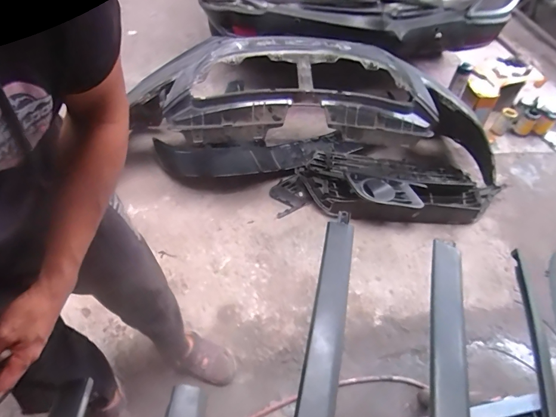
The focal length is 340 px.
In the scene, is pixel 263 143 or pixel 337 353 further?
pixel 263 143

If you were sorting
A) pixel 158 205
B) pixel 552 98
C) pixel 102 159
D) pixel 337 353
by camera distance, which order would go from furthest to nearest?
pixel 552 98
pixel 158 205
pixel 337 353
pixel 102 159

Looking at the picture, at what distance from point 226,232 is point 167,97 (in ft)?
2.19

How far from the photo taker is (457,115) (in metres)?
1.31

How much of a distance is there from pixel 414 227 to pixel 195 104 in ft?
3.27

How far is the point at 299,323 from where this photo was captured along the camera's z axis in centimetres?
119.6

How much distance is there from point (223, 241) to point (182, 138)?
1.777 feet

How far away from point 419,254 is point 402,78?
0.69m

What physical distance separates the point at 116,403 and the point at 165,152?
38.45 inches

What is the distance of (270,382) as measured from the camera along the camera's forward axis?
1.09m

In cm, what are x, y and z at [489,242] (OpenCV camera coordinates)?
(85.3, 13.8, 137.1)

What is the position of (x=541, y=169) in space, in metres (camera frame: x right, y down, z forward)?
(1.251, -0.186, 1.616)

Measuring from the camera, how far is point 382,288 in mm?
1283

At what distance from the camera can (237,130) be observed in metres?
1.21

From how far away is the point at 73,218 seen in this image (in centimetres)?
42.0

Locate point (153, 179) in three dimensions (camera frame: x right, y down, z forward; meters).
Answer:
(-0.542, -0.128, 1.475)

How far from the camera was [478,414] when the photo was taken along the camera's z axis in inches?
24.77

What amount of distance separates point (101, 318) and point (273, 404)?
65.6 centimetres

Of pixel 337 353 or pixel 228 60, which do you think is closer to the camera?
pixel 337 353

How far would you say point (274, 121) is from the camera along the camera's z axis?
120.0 cm

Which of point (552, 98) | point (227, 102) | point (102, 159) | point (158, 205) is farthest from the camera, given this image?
point (552, 98)

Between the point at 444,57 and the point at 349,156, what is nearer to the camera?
the point at 349,156

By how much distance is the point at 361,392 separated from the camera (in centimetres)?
106.7
